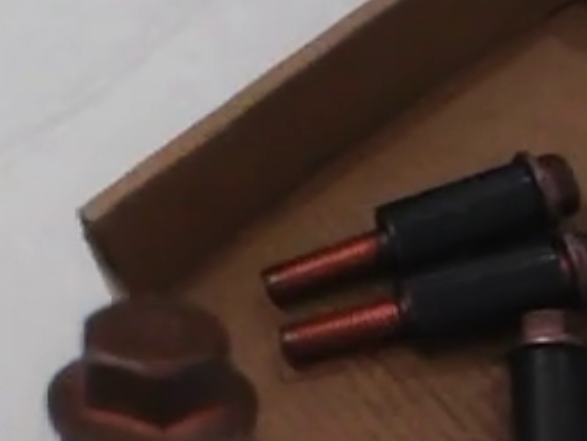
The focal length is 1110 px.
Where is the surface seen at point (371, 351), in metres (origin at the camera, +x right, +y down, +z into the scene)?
(0.018, 0.031, 0.268)

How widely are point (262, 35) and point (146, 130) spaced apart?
4.5 centimetres

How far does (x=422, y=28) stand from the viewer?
0.285 meters

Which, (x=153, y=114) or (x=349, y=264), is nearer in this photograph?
(x=349, y=264)

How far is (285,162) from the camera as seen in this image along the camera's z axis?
28.1cm

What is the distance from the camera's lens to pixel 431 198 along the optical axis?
270 millimetres

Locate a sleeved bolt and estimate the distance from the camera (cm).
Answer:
[153,398], 10.8 cm

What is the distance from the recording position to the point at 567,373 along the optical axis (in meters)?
0.247

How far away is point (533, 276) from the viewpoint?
258 millimetres

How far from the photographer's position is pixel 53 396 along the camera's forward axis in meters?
0.113

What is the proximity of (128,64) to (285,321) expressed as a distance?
0.317ft

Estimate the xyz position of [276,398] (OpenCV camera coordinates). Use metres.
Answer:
(-0.004, 0.042, 0.265)

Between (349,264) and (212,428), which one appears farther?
(349,264)

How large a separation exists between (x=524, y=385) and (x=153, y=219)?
9.0cm

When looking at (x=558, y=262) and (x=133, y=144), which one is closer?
(x=558, y=262)

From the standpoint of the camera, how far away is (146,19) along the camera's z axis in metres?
0.331

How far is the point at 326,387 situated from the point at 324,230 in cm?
4.2

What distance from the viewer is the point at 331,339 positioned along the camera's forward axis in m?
0.262
